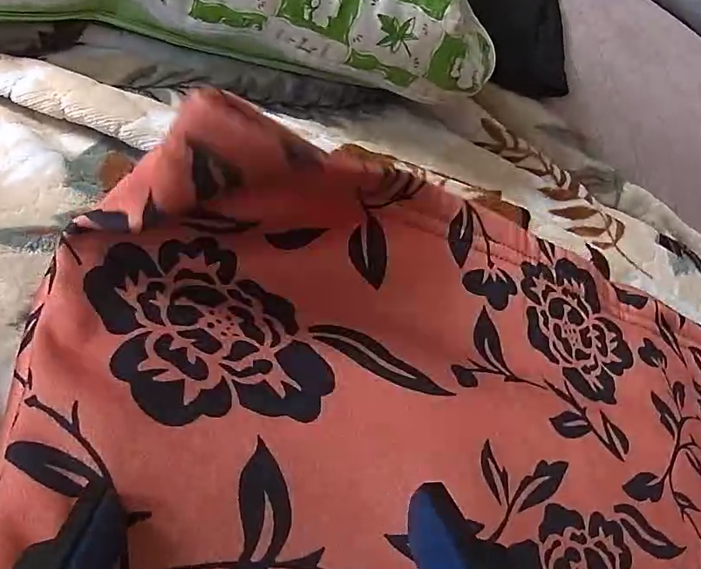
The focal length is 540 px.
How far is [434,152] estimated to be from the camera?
0.356 meters

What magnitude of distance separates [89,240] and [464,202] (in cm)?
16.4

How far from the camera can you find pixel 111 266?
14.9 centimetres

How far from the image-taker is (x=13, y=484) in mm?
98

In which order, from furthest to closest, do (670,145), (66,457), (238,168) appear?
(670,145) → (238,168) → (66,457)

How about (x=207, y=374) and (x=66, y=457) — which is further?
(x=207, y=374)

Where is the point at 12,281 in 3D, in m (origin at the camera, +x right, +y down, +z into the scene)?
(-0.126, -0.004, 0.172)

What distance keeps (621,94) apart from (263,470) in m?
0.454

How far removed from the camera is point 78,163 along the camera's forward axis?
0.226m

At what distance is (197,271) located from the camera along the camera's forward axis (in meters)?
0.163

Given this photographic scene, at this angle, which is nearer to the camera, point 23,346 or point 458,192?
point 23,346

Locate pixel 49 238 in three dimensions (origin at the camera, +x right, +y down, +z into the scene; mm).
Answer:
(-121, -22, 192)

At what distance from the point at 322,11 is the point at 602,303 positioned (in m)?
0.221

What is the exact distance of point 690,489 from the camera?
0.208m

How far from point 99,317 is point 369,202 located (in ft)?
0.375

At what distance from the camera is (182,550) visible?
4.27 inches

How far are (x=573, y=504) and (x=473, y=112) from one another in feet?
1.042

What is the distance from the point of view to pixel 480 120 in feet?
1.337

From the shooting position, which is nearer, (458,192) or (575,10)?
(458,192)

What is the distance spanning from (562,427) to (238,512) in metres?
0.135

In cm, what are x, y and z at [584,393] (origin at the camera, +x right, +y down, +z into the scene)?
(10.5, 4.4, 21.7)

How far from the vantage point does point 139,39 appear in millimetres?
304

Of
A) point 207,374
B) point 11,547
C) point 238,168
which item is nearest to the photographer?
point 11,547
